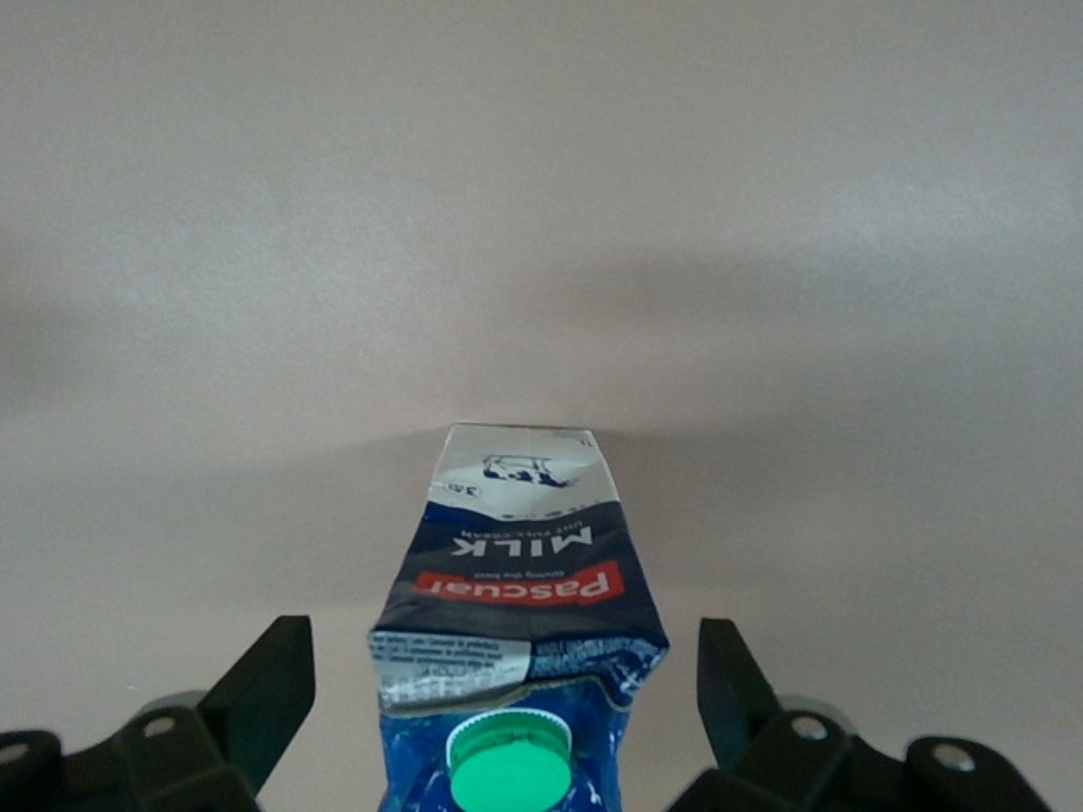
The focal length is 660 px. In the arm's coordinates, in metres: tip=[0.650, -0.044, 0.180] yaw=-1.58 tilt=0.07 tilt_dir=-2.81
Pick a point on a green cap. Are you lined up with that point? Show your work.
Green cap: at (515, 770)
Going straight down, the gripper lands at: (505, 661)
Gap right in the image ≈ 0.002 m
Gap up in the image ≈ -0.021 m
Image right, in the arm's axes = (cos(yaw), sin(yaw)) = (cos(-1.58), sin(-1.58)) = (-0.009, -1.000)
Image up, in the arm's axes = (-sin(yaw), cos(yaw)) = (1.000, -0.009)
Move = gap right × image right + gap up × image up = 0.002 × (-0.009, -1.000) + (-0.021) × (1.000, -0.009) = (-0.021, -0.002) m
New position = tip + move = (0.650, -0.044) + (-0.021, -0.002) = (0.629, -0.046) m
Length of the move = √((-0.021)² + (-0.002)²) = 0.021 m
Lined up (within 0.02 m)? 0.021 ≥ 0.02, so no
